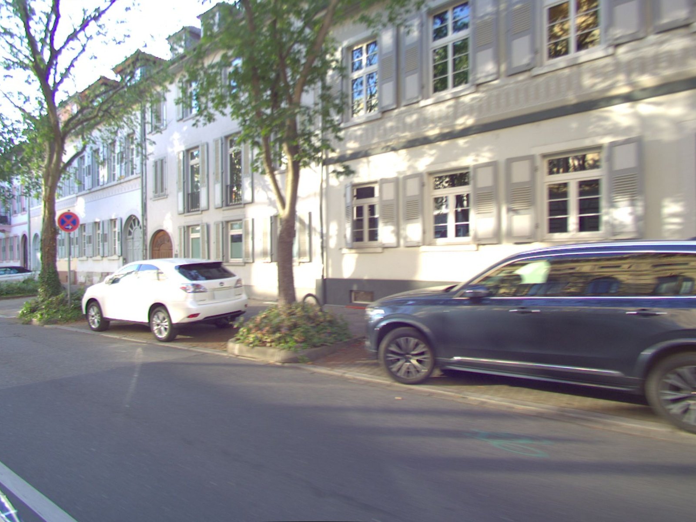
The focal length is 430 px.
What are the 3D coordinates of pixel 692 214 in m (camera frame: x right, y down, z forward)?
(5.75, -0.76, 7.72)

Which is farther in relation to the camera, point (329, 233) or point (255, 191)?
point (255, 191)

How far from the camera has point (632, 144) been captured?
8126mm

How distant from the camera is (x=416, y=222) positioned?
10.9 metres

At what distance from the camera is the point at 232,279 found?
373 inches

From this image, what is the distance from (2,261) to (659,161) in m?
48.8

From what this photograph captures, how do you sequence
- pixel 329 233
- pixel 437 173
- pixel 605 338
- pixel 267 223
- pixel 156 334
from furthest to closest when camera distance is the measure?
pixel 267 223
pixel 329 233
pixel 437 173
pixel 156 334
pixel 605 338

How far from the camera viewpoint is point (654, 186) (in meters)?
8.04

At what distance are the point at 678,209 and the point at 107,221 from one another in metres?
24.1

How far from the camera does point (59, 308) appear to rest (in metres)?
12.2

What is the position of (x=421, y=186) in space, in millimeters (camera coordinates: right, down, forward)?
(1792, -1776, 10824)

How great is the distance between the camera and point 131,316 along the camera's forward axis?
364 inches

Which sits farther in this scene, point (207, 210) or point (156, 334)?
point (207, 210)

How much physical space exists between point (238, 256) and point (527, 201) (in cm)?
1031

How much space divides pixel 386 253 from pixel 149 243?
13285 mm

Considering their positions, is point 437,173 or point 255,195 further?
point 255,195

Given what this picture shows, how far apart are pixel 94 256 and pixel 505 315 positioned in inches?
994

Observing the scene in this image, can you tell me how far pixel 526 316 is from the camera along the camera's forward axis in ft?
16.0

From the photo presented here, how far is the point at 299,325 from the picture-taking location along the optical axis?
24.0 feet

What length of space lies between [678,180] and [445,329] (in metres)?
5.49

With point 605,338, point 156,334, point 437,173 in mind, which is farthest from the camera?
point 437,173

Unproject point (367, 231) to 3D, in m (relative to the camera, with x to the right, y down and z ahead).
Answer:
(0.62, -0.94, 14.38)

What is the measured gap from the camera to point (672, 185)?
7891 mm
